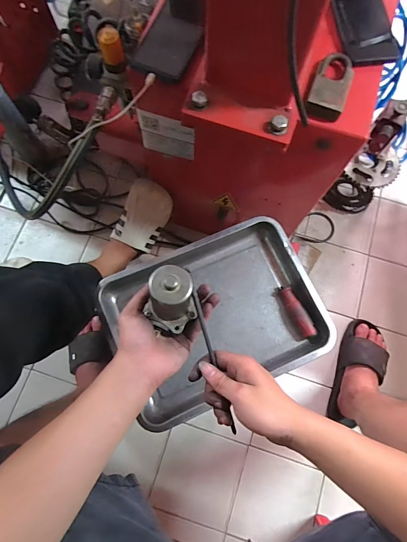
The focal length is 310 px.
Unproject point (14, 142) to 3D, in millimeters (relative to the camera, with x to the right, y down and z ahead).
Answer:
(-523, -355, 870)

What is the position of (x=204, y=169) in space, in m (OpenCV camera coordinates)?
(0.002, -0.251, 0.775)

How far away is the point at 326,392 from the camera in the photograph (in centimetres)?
80.9

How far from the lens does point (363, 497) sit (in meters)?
0.31

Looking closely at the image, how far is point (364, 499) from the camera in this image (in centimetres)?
30.9

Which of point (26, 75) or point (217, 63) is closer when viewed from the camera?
point (217, 63)

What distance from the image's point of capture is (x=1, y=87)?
2.474ft

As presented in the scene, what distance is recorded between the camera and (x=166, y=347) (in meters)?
0.40

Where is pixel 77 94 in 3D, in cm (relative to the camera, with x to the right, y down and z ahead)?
(-25.4, -35.6, 63.2)

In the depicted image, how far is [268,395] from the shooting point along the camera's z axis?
33.6 cm

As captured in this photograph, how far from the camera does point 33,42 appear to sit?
0.93 meters

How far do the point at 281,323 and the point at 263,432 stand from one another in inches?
12.37

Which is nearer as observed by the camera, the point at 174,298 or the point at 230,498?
the point at 174,298

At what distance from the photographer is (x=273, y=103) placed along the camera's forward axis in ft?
1.38

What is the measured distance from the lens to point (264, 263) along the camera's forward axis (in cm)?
65.7

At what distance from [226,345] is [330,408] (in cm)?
38.7

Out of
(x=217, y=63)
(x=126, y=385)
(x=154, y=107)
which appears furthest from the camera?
(x=154, y=107)

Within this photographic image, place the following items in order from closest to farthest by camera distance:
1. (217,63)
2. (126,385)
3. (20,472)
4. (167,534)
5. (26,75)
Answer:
(20,472)
(126,385)
(217,63)
(167,534)
(26,75)

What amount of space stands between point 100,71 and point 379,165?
722 millimetres

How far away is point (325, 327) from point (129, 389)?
40.1 cm

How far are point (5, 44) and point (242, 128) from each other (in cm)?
82.6

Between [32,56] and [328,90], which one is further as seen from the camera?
[32,56]

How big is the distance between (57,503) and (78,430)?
6.0 centimetres
